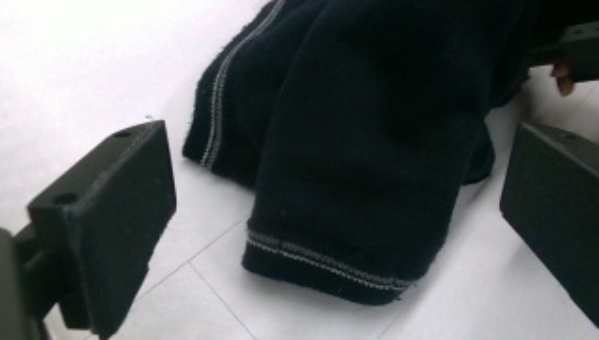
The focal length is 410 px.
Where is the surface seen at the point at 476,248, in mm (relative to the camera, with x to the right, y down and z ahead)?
(100, 45, 225)

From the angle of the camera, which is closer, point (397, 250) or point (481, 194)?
point (397, 250)

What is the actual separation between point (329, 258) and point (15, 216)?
16.3 centimetres

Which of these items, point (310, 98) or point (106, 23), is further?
point (106, 23)

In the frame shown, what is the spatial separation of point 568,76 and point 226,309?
0.23 m

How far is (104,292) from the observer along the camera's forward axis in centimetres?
7.4

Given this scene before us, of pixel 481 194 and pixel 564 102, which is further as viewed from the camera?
pixel 564 102

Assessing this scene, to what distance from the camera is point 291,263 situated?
186 mm

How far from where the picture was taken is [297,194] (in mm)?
186

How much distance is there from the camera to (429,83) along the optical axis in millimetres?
178

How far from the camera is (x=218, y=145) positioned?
235 millimetres

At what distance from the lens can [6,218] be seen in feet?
0.70

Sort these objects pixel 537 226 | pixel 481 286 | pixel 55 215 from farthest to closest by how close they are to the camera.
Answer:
pixel 481 286, pixel 537 226, pixel 55 215

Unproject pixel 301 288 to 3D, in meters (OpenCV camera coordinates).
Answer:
(0.001, 0.060, 0.204)

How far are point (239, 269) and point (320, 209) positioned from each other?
0.187 ft

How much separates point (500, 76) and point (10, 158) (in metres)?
0.28

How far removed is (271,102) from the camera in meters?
0.21

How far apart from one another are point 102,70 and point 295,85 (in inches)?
6.32

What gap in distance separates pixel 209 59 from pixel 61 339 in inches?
7.69

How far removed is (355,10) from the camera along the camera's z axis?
18.0 centimetres

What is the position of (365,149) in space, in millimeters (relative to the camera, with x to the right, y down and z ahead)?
(30, -9, 183)

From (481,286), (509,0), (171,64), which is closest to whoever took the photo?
(509,0)

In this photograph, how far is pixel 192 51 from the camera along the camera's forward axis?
0.973ft
